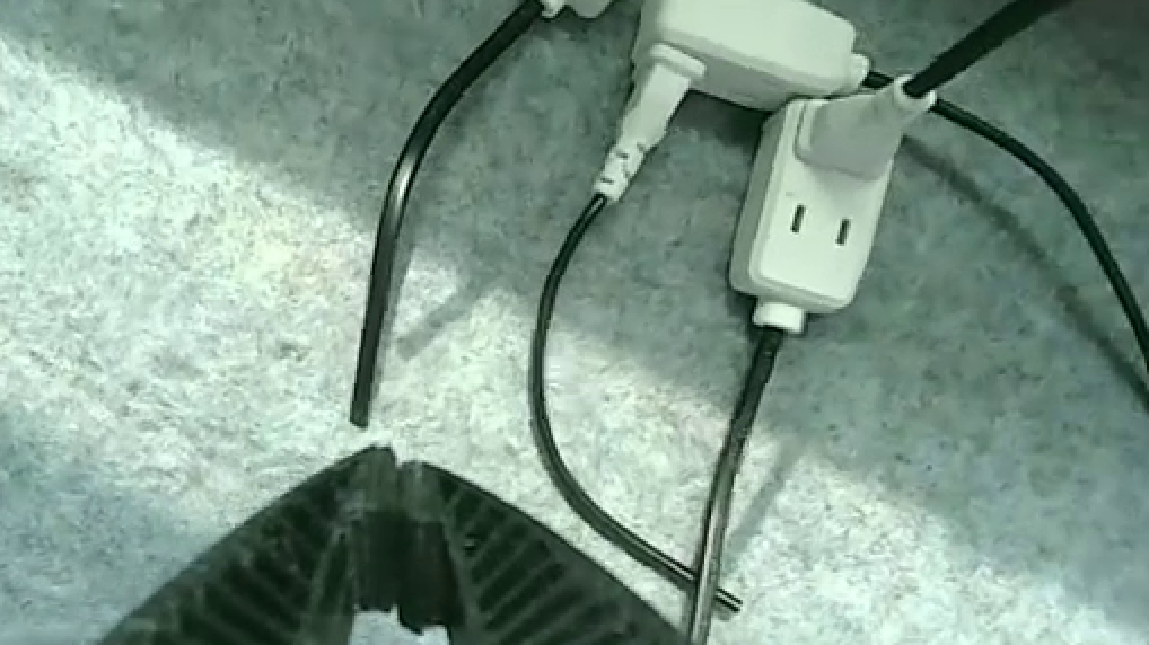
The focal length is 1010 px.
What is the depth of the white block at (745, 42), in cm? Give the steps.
Real size ~ 5.7 cm
Edges: (642, 7), (859, 82)
Size in pixels = sqrt((859 - 642)**2 + (82 - 7)**2) = 230 px
Distance from the camera = focal length * real size / size in pixels = 1010 * 5.7 / 230 = 25.0 cm
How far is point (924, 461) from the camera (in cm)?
26.5
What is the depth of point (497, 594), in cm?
9.7
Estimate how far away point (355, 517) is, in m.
0.11
